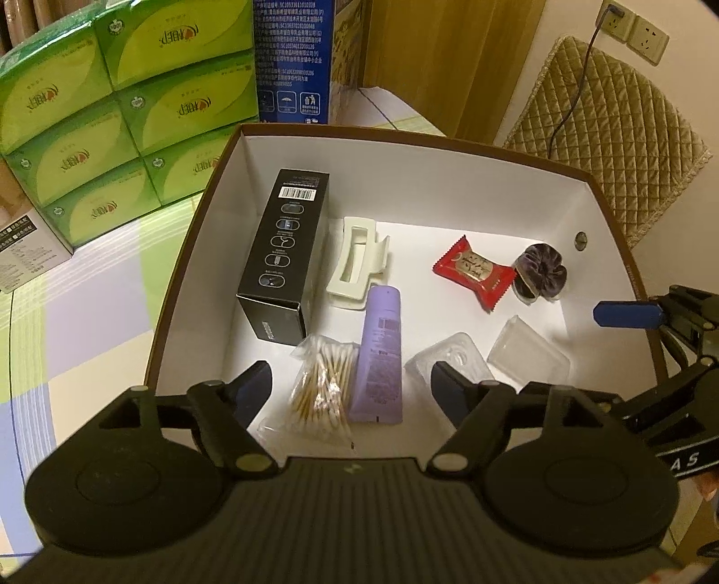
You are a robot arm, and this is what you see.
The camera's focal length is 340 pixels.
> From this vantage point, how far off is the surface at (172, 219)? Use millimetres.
~335 millimetres
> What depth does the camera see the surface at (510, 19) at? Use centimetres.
~49.2 centimetres
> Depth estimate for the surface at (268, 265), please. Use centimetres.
~21.9 centimetres
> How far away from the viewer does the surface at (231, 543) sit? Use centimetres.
~3.8 centimetres
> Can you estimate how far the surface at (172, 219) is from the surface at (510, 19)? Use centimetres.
~76.0 centimetres
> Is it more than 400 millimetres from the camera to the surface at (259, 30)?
no
